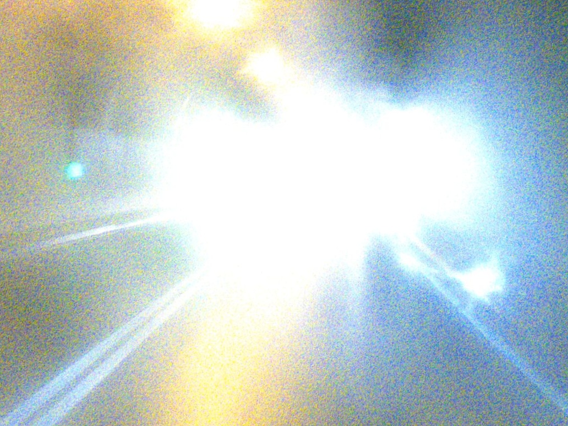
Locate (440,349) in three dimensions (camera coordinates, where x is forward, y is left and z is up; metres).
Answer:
(7.85, -1.39, -1.15)

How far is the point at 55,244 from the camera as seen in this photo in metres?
18.2

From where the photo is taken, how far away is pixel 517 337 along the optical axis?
777 cm

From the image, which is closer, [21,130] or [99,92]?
[21,130]

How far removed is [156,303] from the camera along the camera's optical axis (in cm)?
1030

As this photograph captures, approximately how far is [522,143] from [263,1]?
6.68 metres

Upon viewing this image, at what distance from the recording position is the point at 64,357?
6.84 metres

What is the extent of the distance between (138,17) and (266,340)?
14.2 meters

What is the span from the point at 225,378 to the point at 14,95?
1485 centimetres

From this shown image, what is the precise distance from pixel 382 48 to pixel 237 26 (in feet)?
17.9

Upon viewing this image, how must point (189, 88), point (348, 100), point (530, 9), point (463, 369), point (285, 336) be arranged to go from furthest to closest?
point (348, 100) > point (189, 88) > point (530, 9) > point (285, 336) > point (463, 369)

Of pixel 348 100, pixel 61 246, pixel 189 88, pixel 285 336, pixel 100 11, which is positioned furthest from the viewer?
pixel 348 100

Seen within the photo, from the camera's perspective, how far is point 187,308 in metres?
10.1

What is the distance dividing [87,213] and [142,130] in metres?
7.46

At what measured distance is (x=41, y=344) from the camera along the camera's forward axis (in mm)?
8058

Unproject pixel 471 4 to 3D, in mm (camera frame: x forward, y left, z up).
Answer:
(17011, -3652, 3871)

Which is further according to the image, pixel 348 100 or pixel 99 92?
pixel 348 100

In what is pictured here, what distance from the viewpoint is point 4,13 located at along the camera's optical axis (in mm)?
17763

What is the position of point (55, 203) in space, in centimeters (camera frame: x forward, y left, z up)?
(2266, 572, 23)

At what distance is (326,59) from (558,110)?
16.9m

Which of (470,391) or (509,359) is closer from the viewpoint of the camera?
(470,391)

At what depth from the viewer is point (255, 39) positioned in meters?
23.5

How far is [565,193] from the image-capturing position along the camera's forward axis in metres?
12.5
